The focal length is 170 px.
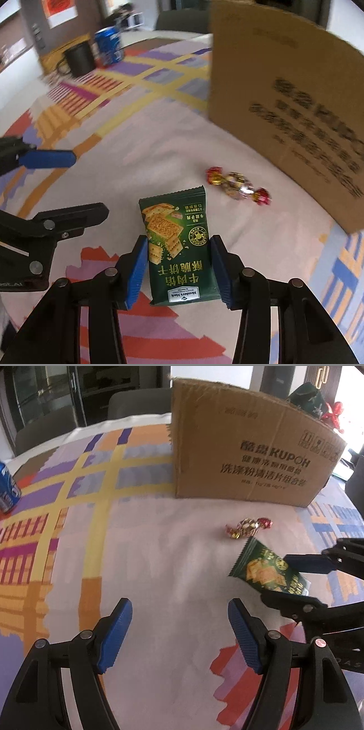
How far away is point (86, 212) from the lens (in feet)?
0.311

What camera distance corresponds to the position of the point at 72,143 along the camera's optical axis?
8.09 inches

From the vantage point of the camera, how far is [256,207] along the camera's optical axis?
14.8 cm

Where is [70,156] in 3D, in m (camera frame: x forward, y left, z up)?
(0.139, 0.106, 0.027)

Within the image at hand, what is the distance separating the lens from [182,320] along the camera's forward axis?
4.08 inches

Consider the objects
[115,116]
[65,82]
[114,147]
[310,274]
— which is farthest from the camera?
[65,82]

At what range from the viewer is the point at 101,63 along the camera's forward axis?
0.376m

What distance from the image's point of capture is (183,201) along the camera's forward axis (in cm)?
11.9

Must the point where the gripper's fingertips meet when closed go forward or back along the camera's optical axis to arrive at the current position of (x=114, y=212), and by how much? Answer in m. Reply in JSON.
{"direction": "forward", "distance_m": 0.026}

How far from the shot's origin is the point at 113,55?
0.322 meters

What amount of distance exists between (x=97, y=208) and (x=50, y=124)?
27.1 centimetres

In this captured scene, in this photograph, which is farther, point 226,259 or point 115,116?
point 115,116

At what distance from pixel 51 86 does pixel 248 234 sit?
0.635 metres

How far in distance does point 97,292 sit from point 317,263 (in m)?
0.181

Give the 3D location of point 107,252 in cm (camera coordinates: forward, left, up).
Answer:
(13.3, 6.6, -6.2)

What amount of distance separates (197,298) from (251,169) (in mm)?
132

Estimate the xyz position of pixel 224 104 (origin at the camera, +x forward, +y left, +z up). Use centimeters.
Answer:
(16.4, -4.4, 8.2)

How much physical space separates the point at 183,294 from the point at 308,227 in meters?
0.134

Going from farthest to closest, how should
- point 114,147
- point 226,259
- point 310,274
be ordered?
point 114,147
point 310,274
point 226,259

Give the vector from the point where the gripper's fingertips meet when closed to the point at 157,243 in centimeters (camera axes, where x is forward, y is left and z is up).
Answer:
(-2.1, 1.5, 0.5)

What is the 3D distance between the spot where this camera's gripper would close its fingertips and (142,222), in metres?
0.040

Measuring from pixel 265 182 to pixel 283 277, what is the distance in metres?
0.094

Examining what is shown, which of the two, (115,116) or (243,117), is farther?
(115,116)

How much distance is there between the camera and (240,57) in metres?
0.108

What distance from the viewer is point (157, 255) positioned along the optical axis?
102 mm

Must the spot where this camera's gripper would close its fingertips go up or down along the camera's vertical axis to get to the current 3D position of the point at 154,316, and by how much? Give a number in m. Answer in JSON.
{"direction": "down", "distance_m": 0.062}

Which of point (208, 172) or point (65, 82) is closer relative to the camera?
point (208, 172)
